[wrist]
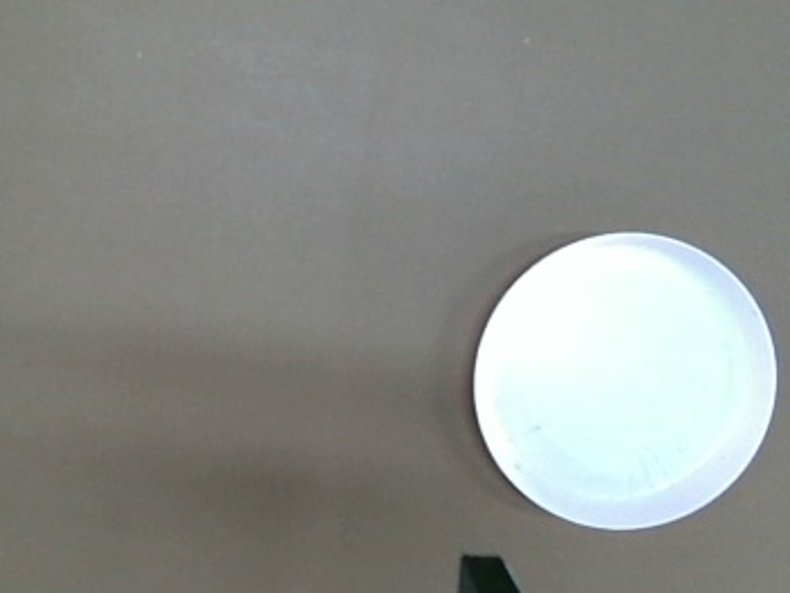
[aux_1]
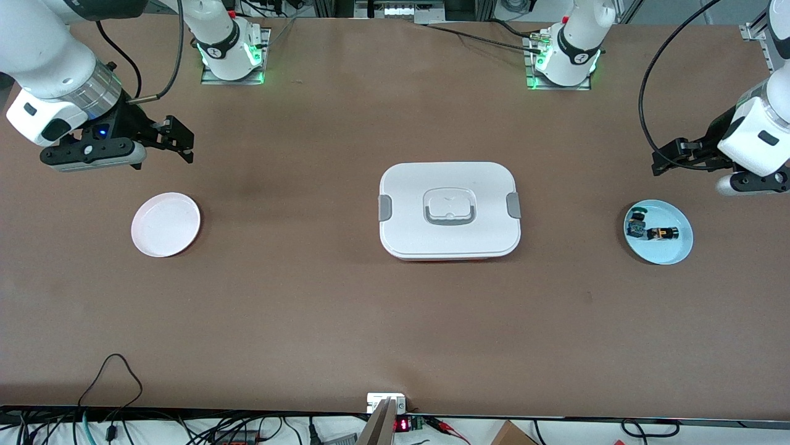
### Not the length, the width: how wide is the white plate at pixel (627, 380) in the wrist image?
7.4 inches.

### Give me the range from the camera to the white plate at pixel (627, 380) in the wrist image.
21.5 inches.

